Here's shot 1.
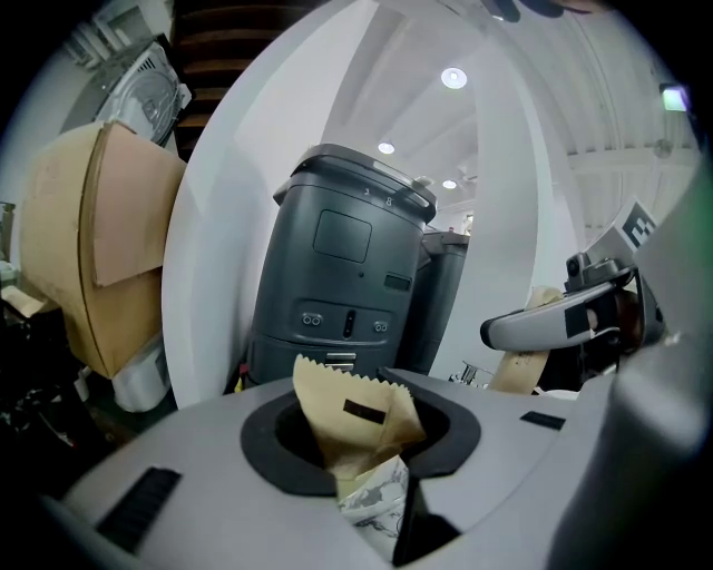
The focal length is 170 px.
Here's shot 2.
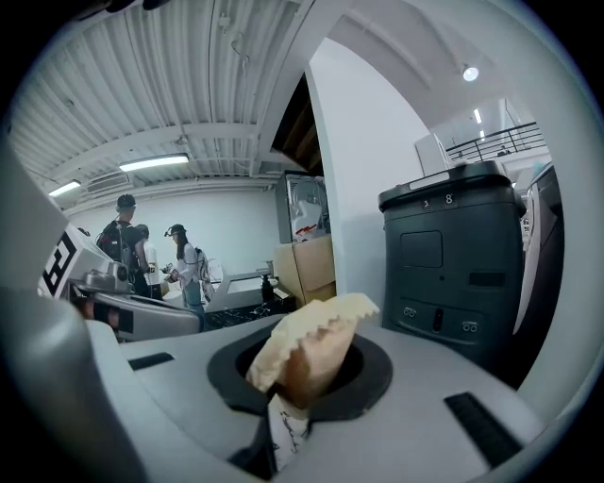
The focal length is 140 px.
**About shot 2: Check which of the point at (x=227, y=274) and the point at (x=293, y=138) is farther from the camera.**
Depth comparison of the point at (x=227, y=274) and the point at (x=293, y=138): the farther is the point at (x=227, y=274).

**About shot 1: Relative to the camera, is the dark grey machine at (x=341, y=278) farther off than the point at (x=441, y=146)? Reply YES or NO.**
NO

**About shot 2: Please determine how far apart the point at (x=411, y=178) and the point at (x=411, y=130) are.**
The vector from the point at (x=411, y=178) to the point at (x=411, y=130) has a length of 94.4 centimetres.

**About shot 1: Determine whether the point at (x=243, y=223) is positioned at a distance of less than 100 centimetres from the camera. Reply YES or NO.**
YES

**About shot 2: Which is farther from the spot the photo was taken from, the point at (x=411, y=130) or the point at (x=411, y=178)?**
Between the point at (x=411, y=130) and the point at (x=411, y=178), the object deeper in the scene is the point at (x=411, y=130).

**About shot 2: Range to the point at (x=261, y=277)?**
From where the picture was taken, the point at (x=261, y=277) is about 139.8 centimetres away.

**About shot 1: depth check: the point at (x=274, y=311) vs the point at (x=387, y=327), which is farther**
Of the point at (x=274, y=311) and the point at (x=387, y=327), the more remote from the camera is the point at (x=387, y=327).

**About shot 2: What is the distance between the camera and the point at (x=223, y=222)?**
Seen from the camera, the point at (x=223, y=222) lies at a depth of 289.1 centimetres.

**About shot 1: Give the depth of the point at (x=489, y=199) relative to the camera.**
The distance from the camera to the point at (x=489, y=199) is 45.6 centimetres.

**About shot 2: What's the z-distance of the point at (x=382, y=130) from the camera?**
The distance between the lens and the point at (x=382, y=130) is 93.9 centimetres.

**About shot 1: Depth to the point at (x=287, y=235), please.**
The depth of the point at (x=287, y=235) is 43.0 centimetres.

